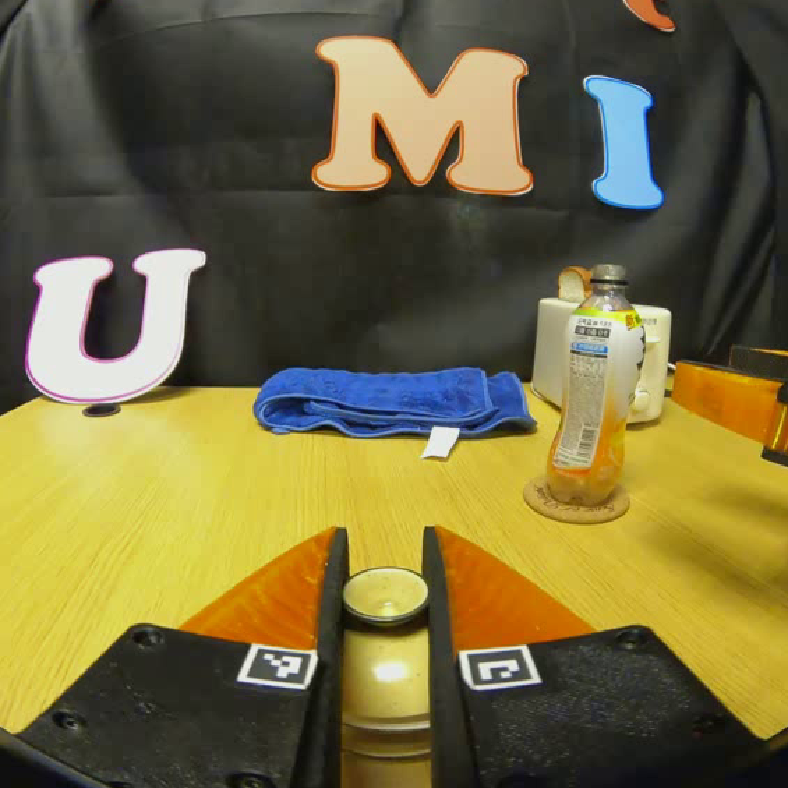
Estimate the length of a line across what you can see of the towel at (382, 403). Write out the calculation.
Real size ≈ 33.1 cm
Edges: (255, 403), (526, 403)
Size in pixels = 526 - 255 = 271 px
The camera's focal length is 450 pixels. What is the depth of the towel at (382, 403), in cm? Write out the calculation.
Depth = focal length * real size / size in pixels = 450 * 33.1 / 271 = 55.0 cm
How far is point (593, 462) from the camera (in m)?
0.279
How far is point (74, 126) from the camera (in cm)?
55.4
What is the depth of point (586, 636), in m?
0.071
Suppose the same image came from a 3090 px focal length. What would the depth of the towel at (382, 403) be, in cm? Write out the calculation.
Depth = focal length * real size / size in pixels = 3090 * 33.1 / 271 = 377.4 cm
